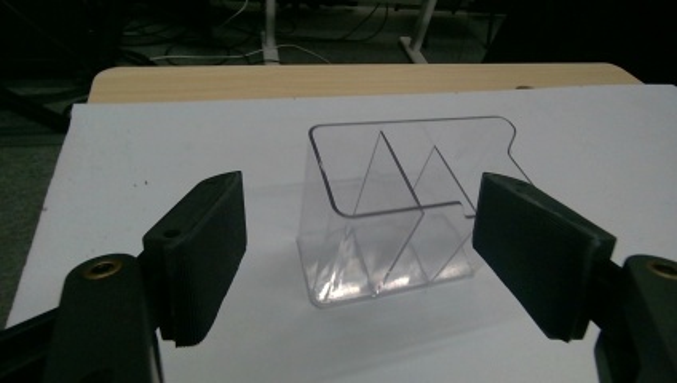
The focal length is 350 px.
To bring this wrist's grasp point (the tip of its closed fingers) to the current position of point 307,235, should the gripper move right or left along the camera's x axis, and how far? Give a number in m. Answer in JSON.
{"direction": "left", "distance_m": 0.032}

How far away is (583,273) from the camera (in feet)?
0.232

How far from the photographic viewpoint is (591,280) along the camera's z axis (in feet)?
0.232

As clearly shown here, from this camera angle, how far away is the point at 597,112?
442mm

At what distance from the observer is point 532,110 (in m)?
0.419

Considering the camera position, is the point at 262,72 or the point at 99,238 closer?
the point at 99,238

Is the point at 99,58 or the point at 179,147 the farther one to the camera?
the point at 99,58

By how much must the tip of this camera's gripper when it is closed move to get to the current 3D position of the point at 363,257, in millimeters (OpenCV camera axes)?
(3, 33, 74)

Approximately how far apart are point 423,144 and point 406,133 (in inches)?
0.72

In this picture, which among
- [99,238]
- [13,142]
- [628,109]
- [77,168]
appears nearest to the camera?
[99,238]

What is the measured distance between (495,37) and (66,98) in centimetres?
155.0

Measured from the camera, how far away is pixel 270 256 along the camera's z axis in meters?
0.244

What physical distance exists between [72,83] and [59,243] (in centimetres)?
134.8

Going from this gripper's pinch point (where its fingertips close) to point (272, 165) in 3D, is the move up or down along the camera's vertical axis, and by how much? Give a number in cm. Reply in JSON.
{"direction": "up", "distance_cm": 2.5}

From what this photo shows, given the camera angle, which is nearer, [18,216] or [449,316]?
[449,316]

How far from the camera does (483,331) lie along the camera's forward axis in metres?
0.232

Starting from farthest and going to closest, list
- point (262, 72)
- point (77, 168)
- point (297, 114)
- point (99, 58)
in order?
point (99, 58) → point (262, 72) → point (297, 114) → point (77, 168)

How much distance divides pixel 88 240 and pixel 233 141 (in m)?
0.134

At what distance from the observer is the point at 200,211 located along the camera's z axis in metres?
0.079

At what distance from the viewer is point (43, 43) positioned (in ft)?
3.595

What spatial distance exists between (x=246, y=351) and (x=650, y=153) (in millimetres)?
481

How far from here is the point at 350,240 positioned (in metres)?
0.165

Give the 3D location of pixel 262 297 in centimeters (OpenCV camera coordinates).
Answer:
(-4.9, 6.8, 22.4)

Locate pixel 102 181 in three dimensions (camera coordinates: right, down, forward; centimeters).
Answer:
(-17.9, -0.8, 26.1)

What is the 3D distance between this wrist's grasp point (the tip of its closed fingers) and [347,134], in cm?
9.1

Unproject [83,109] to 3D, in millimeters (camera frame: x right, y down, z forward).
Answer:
(-227, -74, 306)

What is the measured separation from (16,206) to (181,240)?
118.2 cm
